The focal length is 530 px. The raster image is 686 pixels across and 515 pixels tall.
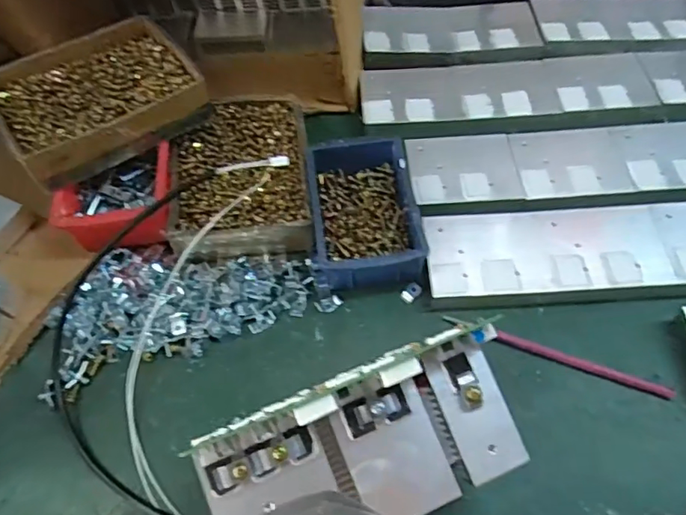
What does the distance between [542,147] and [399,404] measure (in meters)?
0.343

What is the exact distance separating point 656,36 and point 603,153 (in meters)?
0.207

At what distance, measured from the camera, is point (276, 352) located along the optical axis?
46.3 cm

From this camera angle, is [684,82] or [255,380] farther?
[684,82]

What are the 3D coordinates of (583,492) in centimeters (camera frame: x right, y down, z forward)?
(18.1, 17.7, 39.8)

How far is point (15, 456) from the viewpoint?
422 mm

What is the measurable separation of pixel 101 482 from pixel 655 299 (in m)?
0.478

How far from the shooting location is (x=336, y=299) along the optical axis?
0.483 m

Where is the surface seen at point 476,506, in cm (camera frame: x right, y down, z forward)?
(10.0, 18.6, 39.8)

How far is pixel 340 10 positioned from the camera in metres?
0.505

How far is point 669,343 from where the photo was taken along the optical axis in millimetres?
450

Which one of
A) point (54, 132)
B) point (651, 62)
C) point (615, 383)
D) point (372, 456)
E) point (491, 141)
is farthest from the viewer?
point (651, 62)

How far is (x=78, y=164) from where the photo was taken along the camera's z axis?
1.556 feet

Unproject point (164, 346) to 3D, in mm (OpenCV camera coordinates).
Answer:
(-152, 76, 458)

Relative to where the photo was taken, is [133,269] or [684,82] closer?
[133,269]

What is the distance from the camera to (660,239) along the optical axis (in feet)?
1.569

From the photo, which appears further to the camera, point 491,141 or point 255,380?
point 491,141

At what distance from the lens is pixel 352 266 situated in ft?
1.493

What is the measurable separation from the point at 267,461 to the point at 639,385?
1.026 ft

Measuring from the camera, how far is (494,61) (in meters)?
0.633

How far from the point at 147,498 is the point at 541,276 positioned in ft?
1.192

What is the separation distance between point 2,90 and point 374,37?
393 mm

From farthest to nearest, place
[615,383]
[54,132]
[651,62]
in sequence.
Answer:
[651,62] > [54,132] > [615,383]
